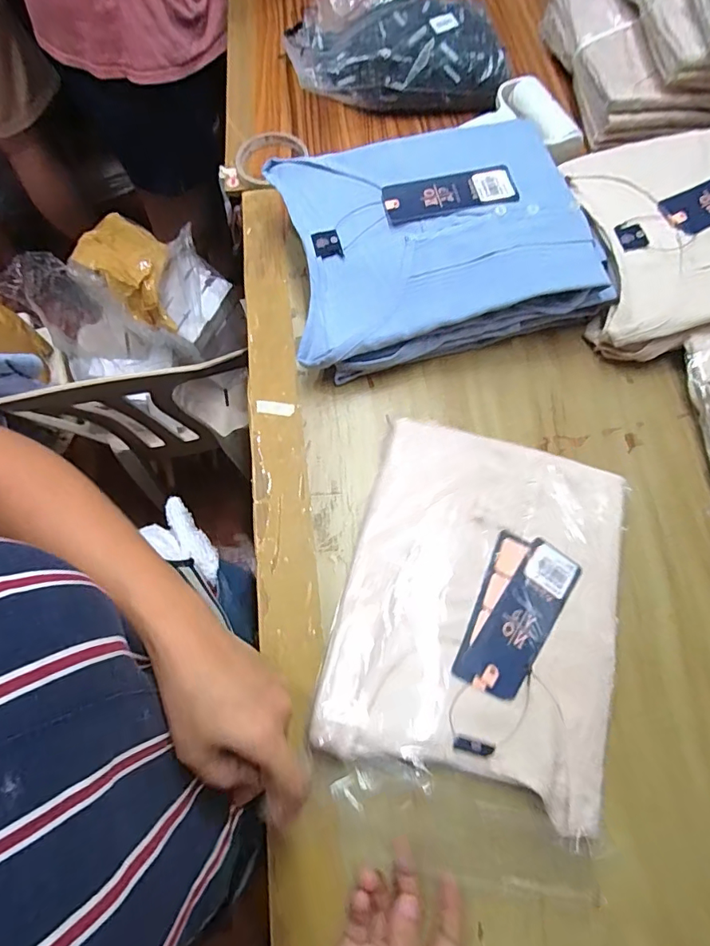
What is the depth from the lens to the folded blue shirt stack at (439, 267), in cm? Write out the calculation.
Edges: (297, 354), (617, 294)
Actual size parallel to the image plane: about 31.3 cm
Size in pixels = sqrt((617 - 297)^2 + (354 - 294)^2) = 326 px
Focal length: about 480 px
Distance from the camera = focal length * actual size / size in pixels = 480 * 31.3 / 326 = 46.1 cm
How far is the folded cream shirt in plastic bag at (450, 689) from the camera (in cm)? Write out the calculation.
Edges: (504, 443), (468, 884)
Actual size parallel to the image plane: about 33.1 cm
Size in pixels = sqrt((504 - 468)^2 + (884 - 443)^2) = 442 px
Distance from the camera = focal length * actual size / size in pixels = 480 * 33.1 / 442 = 35.9 cm
